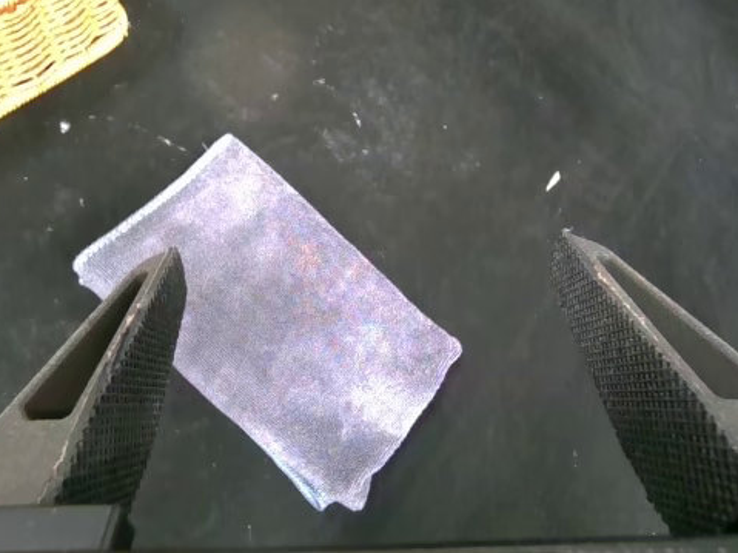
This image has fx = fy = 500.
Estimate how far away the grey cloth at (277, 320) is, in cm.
25.9
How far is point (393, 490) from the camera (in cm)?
24.6
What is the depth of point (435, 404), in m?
0.268
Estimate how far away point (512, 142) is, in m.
0.355
